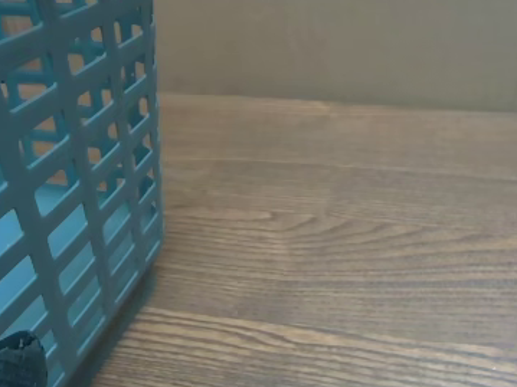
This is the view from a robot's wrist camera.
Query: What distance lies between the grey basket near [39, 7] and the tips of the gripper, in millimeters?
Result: around 139 mm
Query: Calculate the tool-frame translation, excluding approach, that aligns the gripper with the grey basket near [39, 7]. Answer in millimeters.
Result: 82 mm to the left, then 60 mm up
